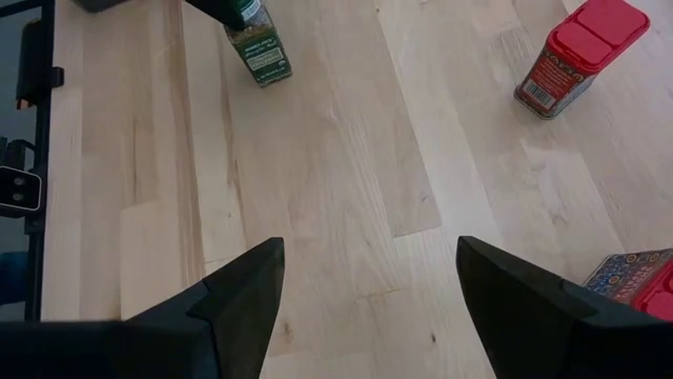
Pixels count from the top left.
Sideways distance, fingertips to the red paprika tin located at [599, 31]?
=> Something like 18.9cm right.
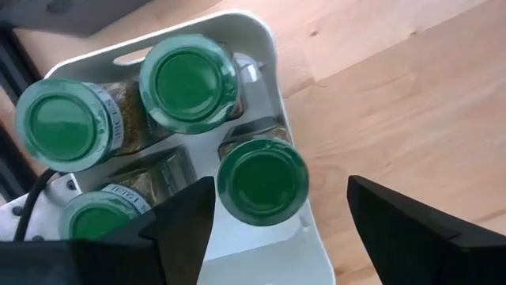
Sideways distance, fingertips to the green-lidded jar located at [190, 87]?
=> Something like 3.8cm left.
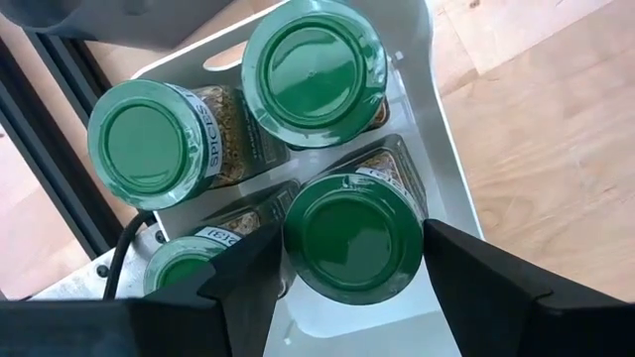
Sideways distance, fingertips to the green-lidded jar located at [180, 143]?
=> Something like 5.5cm left.
